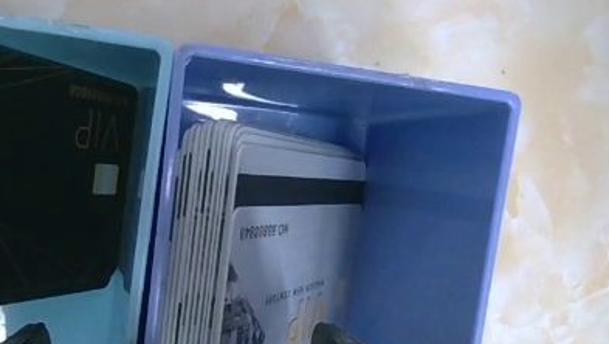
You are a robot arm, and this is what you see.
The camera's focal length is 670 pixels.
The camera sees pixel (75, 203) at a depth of 16.5 cm.
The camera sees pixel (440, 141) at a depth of 17.5 cm.
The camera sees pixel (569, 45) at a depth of 23.8 cm.
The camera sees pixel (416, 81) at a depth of 14.5 cm.
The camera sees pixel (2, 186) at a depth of 14.2 cm.
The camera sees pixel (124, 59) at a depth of 14.4 cm.
